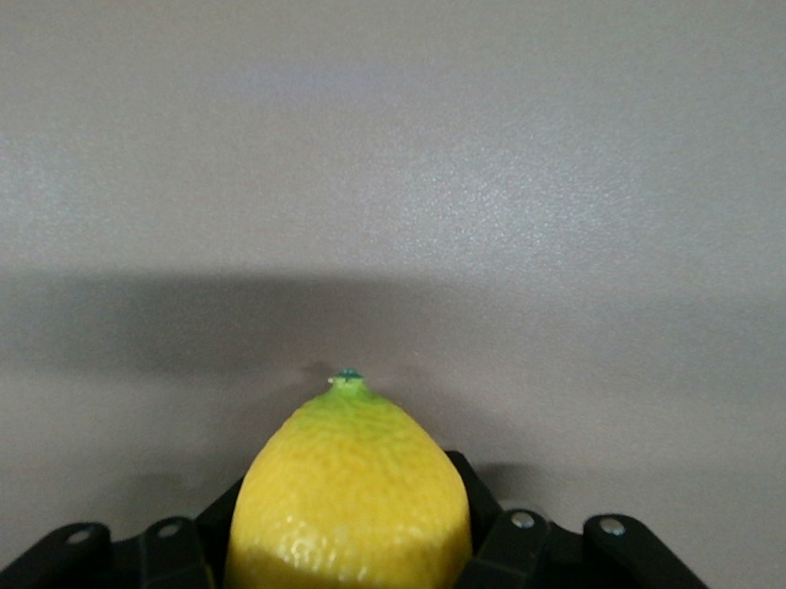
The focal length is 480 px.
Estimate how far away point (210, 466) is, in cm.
14.9
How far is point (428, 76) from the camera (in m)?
0.14
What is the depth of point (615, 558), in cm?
9.5
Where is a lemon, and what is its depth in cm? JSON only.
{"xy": [353, 500], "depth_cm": 9.9}
